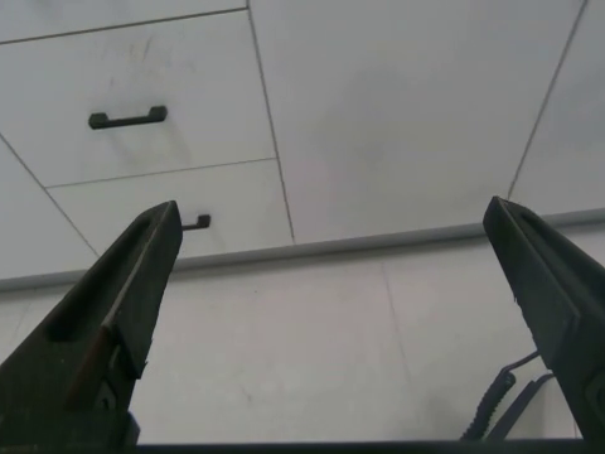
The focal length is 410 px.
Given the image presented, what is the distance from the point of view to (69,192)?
0.655 metres

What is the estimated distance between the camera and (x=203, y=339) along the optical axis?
799 millimetres

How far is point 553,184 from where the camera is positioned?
0.720 meters

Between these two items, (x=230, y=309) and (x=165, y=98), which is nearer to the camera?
(x=165, y=98)

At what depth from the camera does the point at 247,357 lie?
0.768 metres

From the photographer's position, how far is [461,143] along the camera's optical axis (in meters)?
0.635

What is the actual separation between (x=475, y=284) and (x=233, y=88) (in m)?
0.597

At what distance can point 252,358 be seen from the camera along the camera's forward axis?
76.6 cm

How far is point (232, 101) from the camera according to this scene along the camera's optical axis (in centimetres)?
55.4

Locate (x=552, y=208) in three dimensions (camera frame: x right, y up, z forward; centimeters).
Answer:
(46.9, 3.4, 77.0)

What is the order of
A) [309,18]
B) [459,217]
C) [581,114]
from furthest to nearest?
1. [459,217]
2. [581,114]
3. [309,18]

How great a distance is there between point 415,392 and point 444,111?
1.509ft

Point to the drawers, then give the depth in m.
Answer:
[92, 76], 0.515 m

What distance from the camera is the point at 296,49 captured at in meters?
0.506

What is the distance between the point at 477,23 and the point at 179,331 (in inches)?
28.02

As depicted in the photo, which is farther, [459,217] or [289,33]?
[459,217]

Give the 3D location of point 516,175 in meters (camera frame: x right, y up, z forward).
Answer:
(0.361, 0.086, 0.698)
